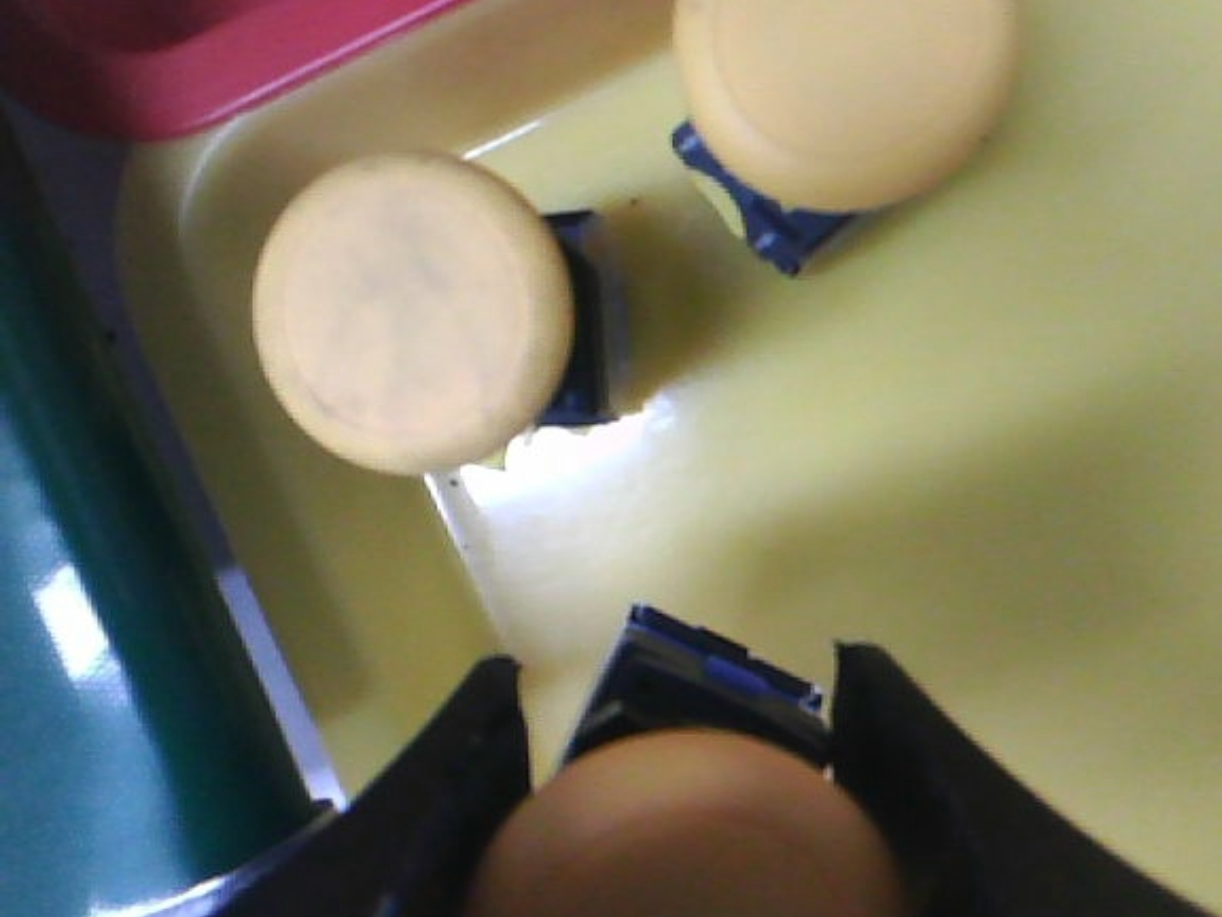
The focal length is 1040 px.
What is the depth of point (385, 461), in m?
0.13
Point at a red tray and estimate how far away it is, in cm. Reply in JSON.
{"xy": [119, 49], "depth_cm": 17.9}
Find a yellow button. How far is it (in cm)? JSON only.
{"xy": [412, 283], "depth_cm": 12.3}
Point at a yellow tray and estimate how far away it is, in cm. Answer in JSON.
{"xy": [1034, 446], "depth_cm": 19.4}
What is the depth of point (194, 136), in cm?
17.3
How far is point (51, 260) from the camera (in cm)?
14.8
